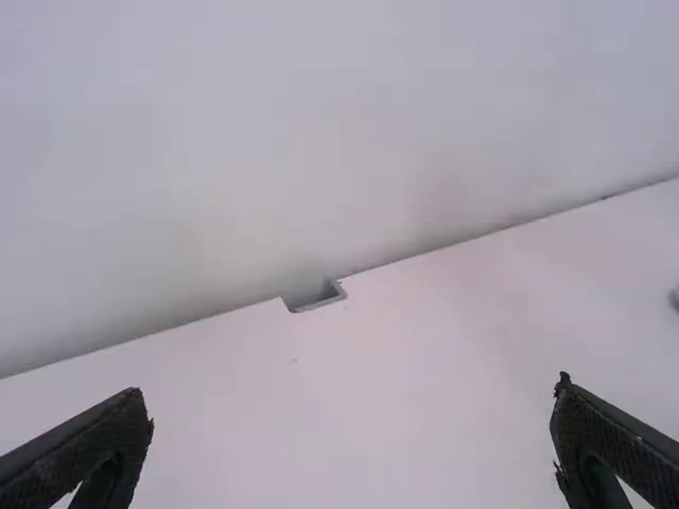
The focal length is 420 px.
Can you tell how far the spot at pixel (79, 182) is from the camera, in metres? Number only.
0.313

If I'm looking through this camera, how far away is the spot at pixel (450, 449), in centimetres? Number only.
32.1

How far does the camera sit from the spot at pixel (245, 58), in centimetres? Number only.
32.1

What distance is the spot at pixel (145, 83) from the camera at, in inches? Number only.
11.7

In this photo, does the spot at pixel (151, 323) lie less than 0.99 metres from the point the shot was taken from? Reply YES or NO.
YES

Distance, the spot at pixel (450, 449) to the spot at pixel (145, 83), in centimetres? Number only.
35.8

